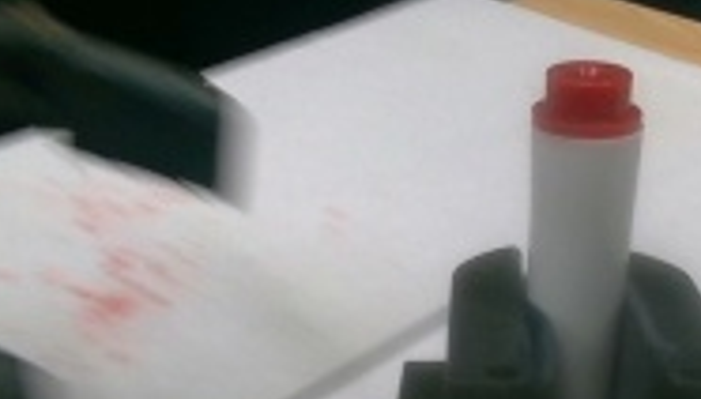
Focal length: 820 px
The z-distance from the camera to the point at [5, 363] is 4.6in.
In camera coordinates, the point at [680, 144] has a depth of 14.7in.
For the point at [401, 329] versus the point at [1, 295], the deeper object is the point at [1, 295].
Out of the point at [326, 88] and the point at [691, 5], closest to the camera is the point at [326, 88].
The camera is separated from the point at [699, 156] by 14.3in.
